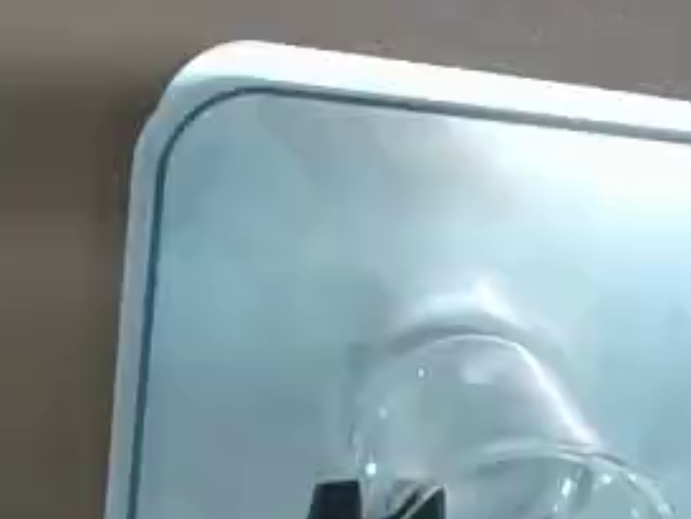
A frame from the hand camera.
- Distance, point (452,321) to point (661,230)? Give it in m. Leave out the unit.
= 0.047
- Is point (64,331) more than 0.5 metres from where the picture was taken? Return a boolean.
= False
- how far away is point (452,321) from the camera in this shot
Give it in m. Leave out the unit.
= 0.202
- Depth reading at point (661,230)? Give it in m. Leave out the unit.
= 0.198
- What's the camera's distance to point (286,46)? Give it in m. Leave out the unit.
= 0.205
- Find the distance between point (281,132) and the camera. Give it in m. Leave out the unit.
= 0.196
